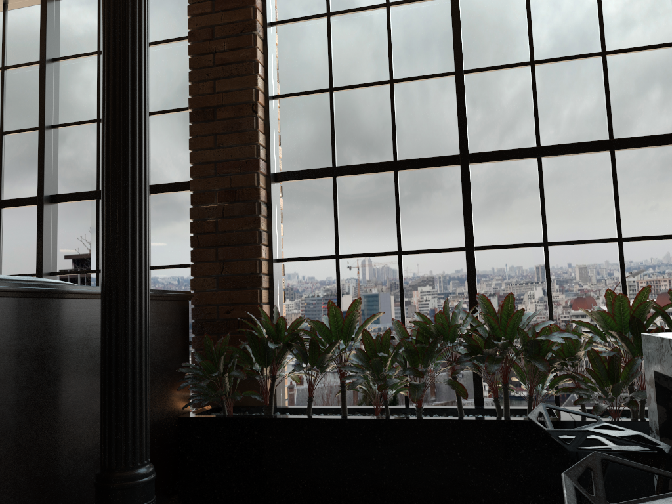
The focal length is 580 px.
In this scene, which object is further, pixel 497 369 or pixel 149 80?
pixel 149 80

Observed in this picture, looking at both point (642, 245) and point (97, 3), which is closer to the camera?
point (642, 245)

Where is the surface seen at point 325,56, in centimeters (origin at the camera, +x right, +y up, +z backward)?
(-7, 127, -376)

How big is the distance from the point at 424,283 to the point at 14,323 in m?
2.16

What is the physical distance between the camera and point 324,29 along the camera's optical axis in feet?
12.4

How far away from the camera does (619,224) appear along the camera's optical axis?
127 inches

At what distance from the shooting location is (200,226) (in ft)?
12.0

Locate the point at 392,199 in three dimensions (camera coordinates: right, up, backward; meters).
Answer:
(0.34, 0.32, -3.57)

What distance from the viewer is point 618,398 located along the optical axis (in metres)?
3.15

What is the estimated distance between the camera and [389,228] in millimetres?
3554

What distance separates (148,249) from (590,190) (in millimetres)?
2399

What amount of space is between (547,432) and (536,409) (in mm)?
201

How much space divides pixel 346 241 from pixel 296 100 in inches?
39.0

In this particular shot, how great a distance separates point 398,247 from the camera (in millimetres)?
3517

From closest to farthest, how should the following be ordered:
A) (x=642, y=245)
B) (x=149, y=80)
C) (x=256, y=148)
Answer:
(x=642, y=245) < (x=256, y=148) < (x=149, y=80)

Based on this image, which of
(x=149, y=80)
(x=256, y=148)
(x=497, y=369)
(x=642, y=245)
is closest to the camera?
(x=497, y=369)

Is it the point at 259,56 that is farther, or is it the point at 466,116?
the point at 259,56

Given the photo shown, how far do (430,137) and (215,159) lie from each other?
1.34m

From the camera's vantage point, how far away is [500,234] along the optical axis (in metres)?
3.39

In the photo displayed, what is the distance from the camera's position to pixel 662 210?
3186mm

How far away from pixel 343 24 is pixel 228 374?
2306 mm

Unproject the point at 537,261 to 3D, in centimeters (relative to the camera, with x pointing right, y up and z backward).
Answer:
(115, -5, -332)

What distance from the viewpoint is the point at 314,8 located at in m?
3.81
